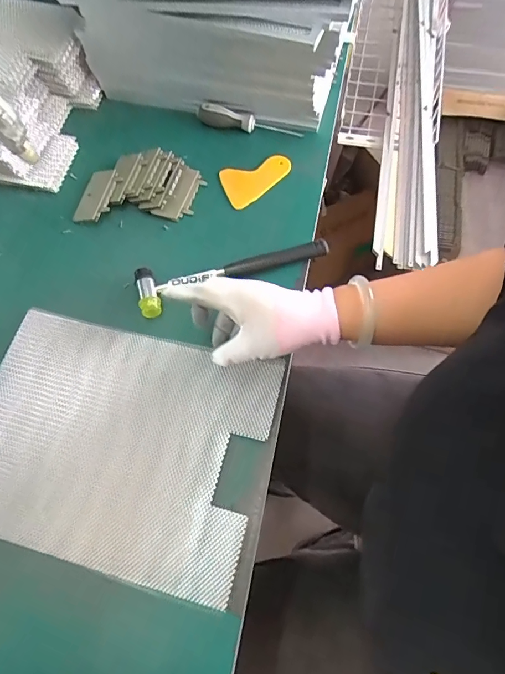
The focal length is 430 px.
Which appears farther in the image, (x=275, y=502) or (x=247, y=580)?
(x=275, y=502)

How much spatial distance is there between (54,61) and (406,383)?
68.1 centimetres

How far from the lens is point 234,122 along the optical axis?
0.63 metres

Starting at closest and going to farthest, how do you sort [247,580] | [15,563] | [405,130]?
[247,580], [15,563], [405,130]

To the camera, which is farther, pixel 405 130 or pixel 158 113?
pixel 405 130

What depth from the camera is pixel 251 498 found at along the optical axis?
1.480ft

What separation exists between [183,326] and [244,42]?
340 mm

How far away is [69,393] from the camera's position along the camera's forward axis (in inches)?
19.81

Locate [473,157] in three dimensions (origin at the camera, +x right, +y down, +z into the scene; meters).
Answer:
(0.548, -0.445, 1.073)

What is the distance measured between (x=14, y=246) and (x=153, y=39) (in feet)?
1.06

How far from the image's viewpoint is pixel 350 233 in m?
1.25

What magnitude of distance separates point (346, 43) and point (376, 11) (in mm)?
421

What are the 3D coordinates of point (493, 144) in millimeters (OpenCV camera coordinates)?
(597, -476, 1073)

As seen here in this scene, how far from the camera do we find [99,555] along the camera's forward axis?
436mm

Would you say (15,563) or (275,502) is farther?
(275,502)

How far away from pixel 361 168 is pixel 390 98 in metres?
0.30

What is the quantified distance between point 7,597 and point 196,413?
10.71 inches

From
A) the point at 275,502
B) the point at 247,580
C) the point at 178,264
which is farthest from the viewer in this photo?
the point at 275,502

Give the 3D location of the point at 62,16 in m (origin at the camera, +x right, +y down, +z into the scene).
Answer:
(-0.261, -0.441, 0.596)

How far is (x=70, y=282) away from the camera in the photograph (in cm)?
55.8

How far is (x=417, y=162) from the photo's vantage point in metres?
0.86

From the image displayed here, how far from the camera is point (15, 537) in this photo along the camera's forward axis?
1.467 feet

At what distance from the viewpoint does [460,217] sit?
1.04 meters
